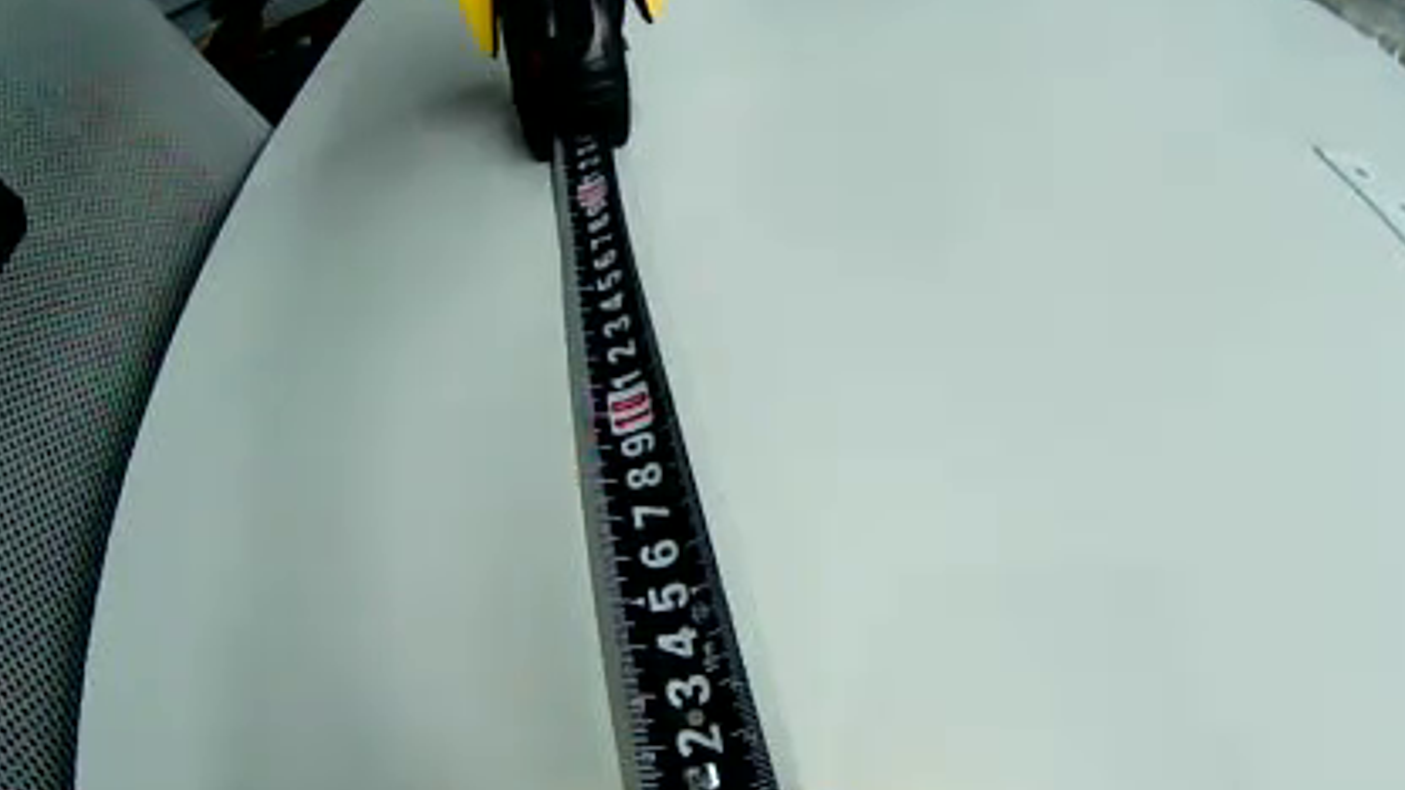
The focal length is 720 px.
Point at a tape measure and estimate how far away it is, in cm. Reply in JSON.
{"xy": [700, 768], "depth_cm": 11.8}
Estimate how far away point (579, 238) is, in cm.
20.9
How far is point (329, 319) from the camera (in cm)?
21.6
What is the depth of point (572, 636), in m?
0.151
